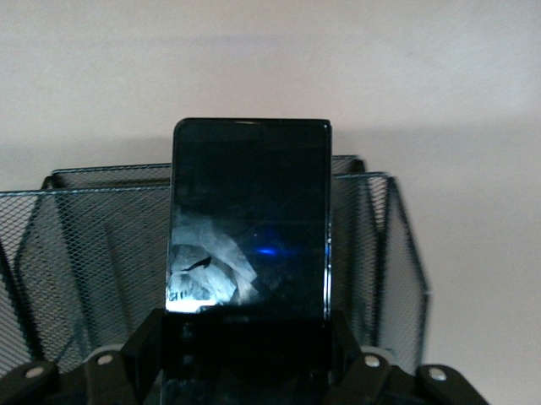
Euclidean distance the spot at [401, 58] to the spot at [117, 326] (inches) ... 12.7
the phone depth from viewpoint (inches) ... 5.6
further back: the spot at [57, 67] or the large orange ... Not in view.
